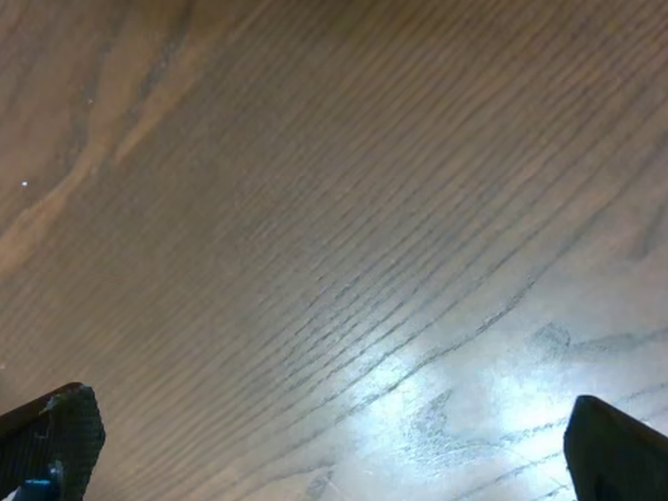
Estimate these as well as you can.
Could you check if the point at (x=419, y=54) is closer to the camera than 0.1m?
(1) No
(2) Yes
(1) No
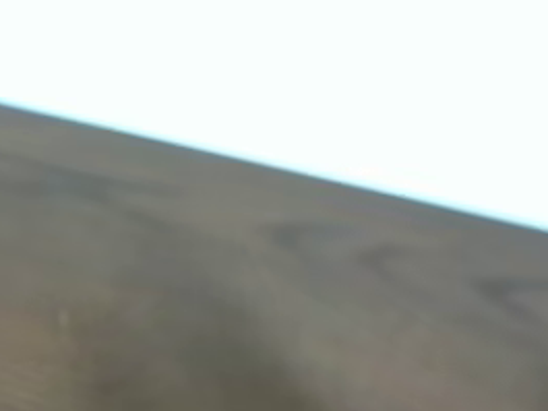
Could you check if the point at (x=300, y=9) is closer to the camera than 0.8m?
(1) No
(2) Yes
(2) Yes
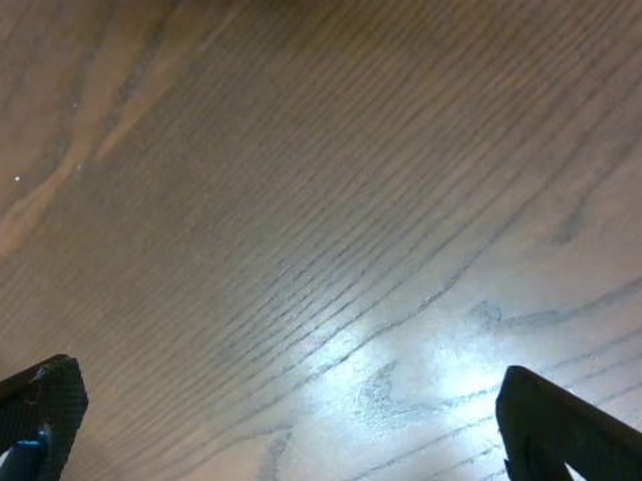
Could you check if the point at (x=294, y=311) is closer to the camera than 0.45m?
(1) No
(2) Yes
(2) Yes
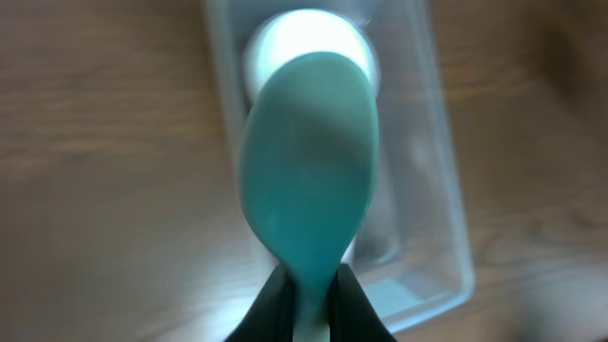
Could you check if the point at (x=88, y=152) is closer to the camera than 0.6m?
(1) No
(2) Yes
(2) Yes
